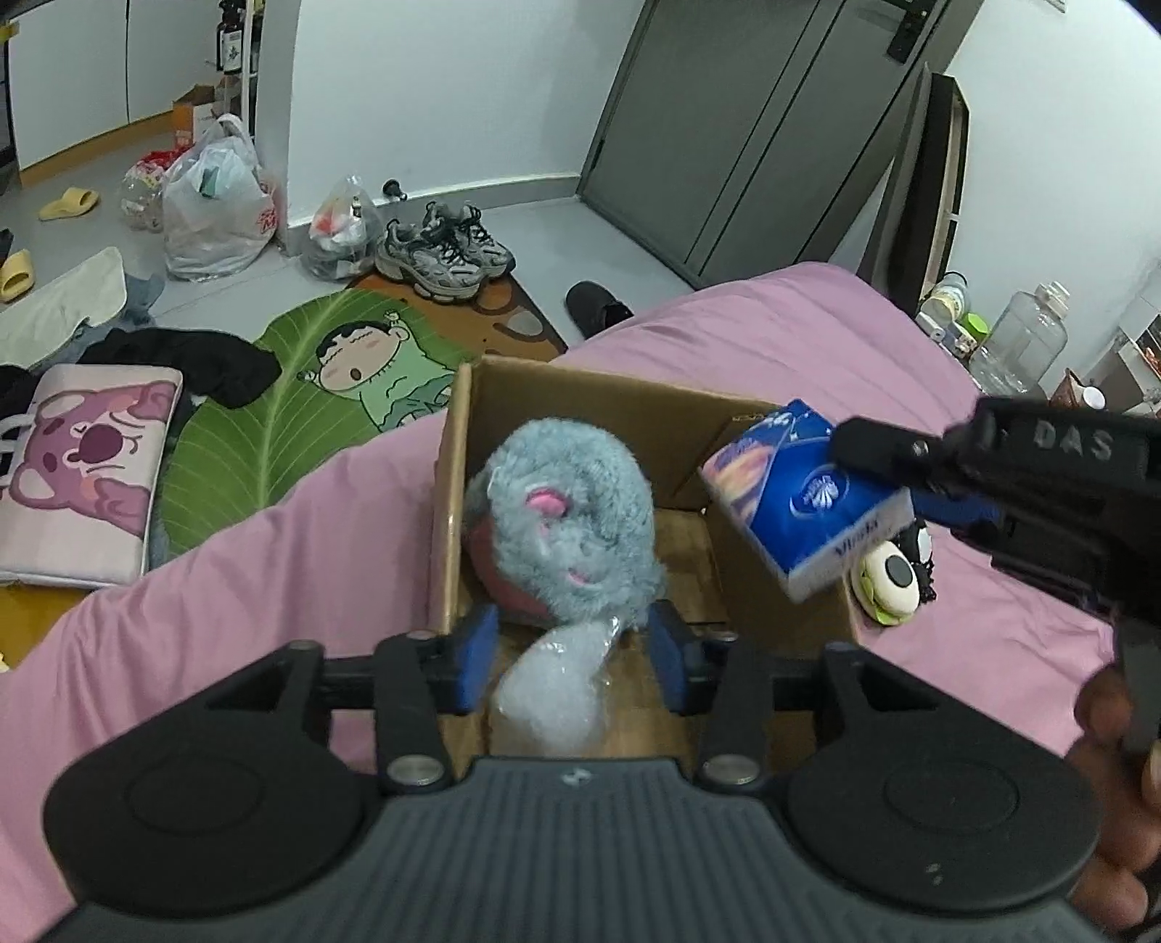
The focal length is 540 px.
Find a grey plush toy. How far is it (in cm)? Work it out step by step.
Position in the image: (558, 512)
Edge pixels: (563, 622), (565, 420)
Size in pixels = sqrt((565 - 563)^2 + (622 - 420)^2) = 202 px
Actual size: about 8.0 cm
Depth = focal length * actual size / size in pixels = 540 * 8.0 / 202 = 21.4 cm
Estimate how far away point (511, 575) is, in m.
0.198
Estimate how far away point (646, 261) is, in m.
1.405
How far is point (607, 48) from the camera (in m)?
1.104
